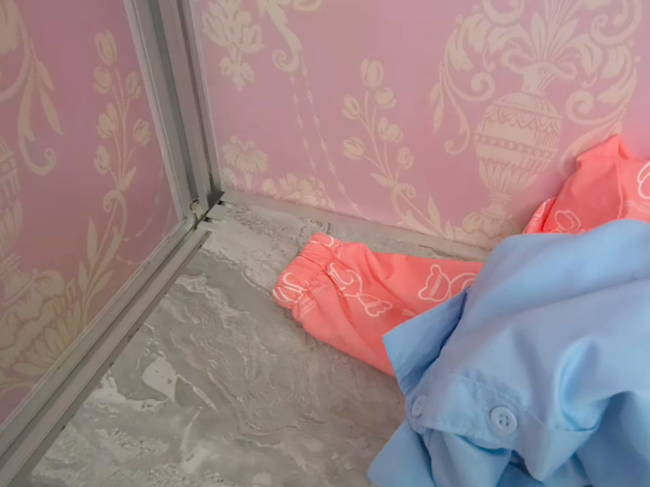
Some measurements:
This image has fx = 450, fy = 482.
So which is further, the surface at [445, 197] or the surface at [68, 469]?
surface at [445, 197]
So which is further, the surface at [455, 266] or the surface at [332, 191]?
surface at [332, 191]
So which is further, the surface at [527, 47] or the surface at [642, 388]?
surface at [527, 47]
